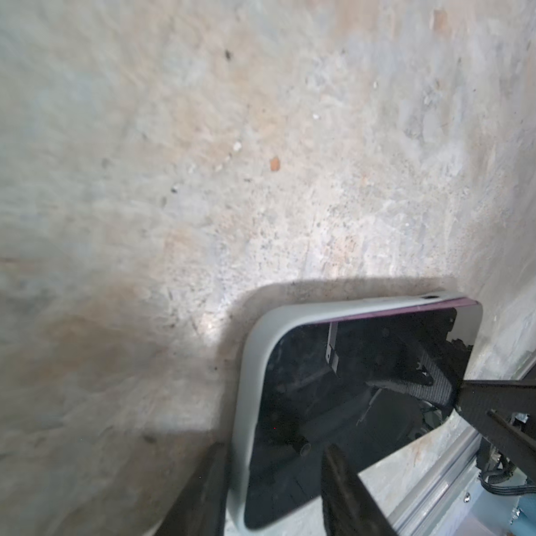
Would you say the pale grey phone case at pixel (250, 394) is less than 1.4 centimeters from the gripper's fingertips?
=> no
